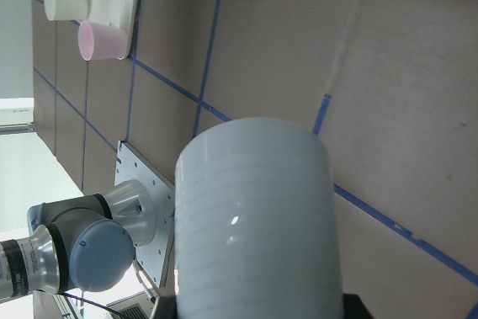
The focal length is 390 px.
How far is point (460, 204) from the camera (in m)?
0.382
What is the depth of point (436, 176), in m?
0.396
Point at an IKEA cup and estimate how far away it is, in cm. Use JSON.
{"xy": [63, 3], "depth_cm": 90.4}
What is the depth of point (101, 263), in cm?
65.6
